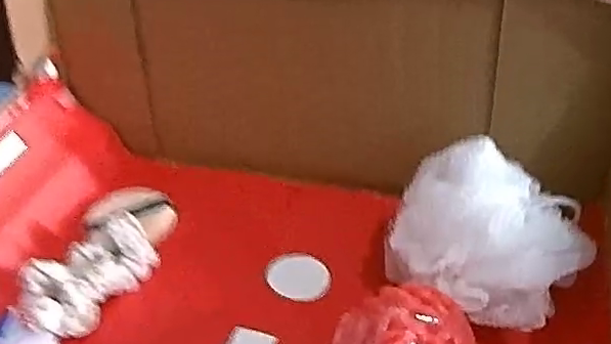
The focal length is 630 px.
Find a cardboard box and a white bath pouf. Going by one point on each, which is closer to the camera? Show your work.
Cardboard box: at (343, 52), depth ≈ 32.1 cm
White bath pouf: at (486, 248), depth ≈ 25.6 cm
Depths: 25.6 < 32.1
Closer: white bath pouf
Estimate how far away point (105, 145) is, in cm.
37.8
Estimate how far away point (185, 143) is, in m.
0.381
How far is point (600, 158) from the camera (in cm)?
31.7
